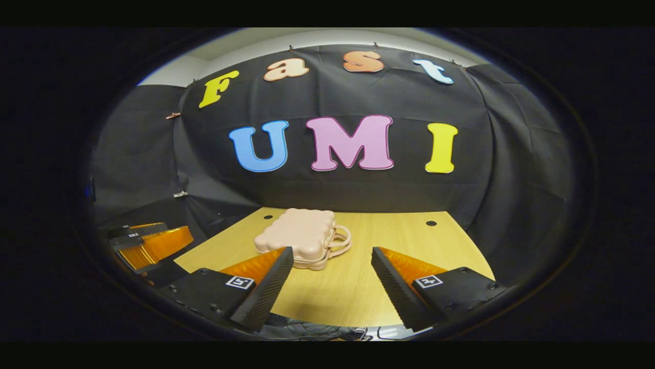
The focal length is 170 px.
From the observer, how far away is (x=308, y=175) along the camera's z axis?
2.522 ft

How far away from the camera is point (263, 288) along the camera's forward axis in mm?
80

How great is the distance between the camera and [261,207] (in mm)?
949

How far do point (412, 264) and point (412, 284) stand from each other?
31 millimetres

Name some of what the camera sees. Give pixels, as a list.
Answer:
- handle (342, 240)

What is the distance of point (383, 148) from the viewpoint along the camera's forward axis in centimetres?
66.6

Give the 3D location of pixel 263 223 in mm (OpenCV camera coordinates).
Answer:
(-336, 206, 781)

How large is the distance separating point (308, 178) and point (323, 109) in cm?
36.7

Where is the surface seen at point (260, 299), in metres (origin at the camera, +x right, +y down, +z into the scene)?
(-0.040, 0.075, 0.070)

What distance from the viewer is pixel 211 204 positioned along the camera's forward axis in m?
0.848

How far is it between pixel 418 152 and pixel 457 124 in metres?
0.306

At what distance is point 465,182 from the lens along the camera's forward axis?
654 mm

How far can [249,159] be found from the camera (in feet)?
2.529

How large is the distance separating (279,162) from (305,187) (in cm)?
18.9

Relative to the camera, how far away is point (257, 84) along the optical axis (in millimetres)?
619

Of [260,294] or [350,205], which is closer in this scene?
[260,294]

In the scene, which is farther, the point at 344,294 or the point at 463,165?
the point at 463,165

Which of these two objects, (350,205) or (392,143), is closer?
(392,143)
